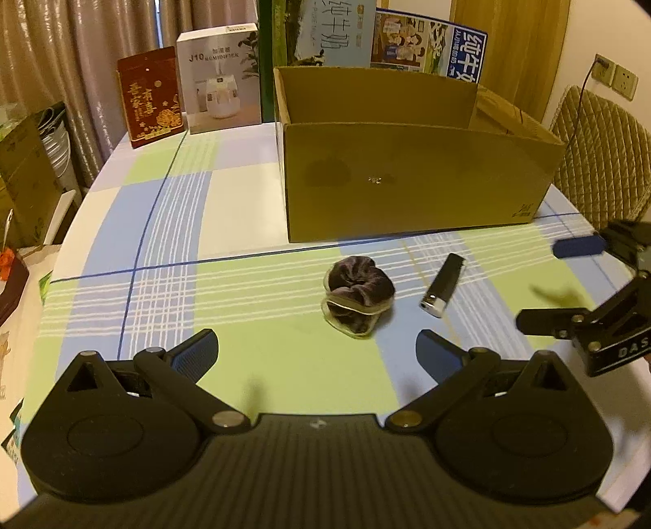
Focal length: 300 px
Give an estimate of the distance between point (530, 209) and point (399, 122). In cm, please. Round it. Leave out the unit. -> 24
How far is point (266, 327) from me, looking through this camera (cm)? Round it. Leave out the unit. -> 24
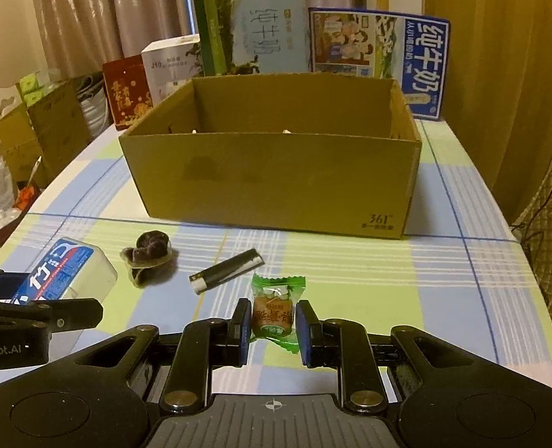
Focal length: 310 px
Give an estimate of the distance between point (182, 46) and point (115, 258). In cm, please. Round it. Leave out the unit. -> 43
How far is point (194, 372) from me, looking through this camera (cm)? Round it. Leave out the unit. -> 7
